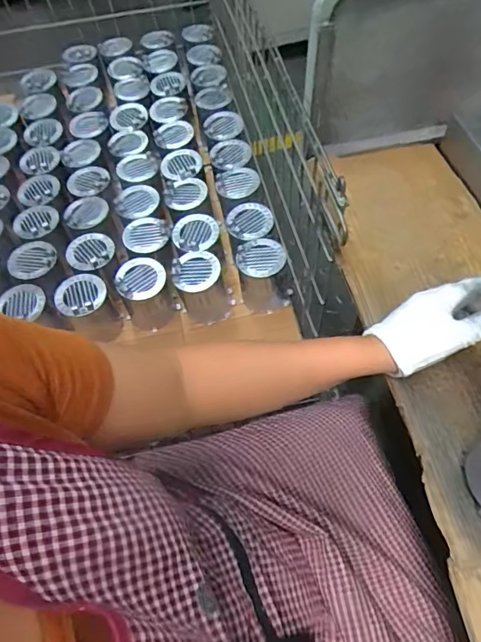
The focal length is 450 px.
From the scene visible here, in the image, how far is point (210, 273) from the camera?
78.8 cm

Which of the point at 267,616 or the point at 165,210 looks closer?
the point at 267,616

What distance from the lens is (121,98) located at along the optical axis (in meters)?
1.078

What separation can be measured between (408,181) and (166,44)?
0.856m

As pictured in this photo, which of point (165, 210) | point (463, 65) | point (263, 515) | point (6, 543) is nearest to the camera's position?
point (6, 543)

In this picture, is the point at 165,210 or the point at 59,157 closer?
the point at 165,210

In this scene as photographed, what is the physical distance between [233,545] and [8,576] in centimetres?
26.4

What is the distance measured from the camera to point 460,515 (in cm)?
41.5

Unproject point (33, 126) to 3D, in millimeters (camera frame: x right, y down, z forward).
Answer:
(-480, -451, 1051)

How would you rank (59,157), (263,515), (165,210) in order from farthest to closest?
(59,157) > (165,210) > (263,515)

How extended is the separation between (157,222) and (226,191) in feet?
0.484

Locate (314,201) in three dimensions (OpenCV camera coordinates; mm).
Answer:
(102, -163, 620)

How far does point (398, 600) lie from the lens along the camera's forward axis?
536mm

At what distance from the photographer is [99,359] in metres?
0.345

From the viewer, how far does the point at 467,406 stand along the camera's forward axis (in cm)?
46.8

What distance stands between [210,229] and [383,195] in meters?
0.325

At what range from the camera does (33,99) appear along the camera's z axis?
1.103 meters

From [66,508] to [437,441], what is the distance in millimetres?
355

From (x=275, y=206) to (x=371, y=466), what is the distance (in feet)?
1.758

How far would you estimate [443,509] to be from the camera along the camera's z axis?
419 millimetres

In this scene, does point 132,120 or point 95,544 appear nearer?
point 95,544

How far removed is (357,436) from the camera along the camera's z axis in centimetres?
67.3

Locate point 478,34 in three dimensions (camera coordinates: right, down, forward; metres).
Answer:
(0.311, -0.374, 0.593)
